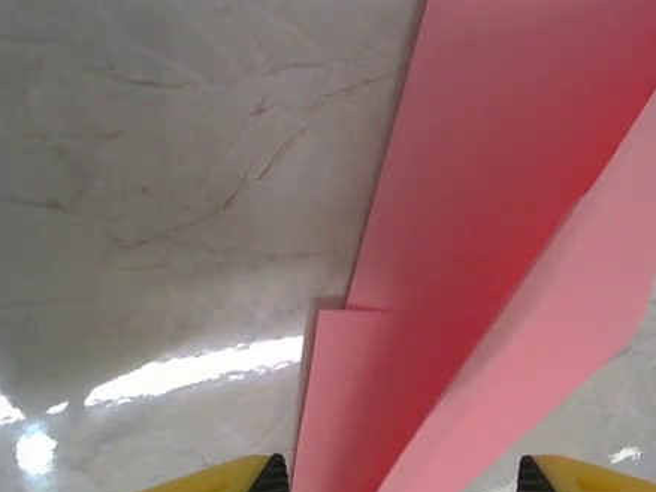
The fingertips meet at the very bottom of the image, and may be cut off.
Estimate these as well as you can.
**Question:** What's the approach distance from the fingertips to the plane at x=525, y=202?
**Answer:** approx. 0.069 meters

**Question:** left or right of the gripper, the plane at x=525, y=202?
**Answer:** right

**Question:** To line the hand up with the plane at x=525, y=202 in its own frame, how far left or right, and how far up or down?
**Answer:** right by 0.031 meters / up by 0.022 meters

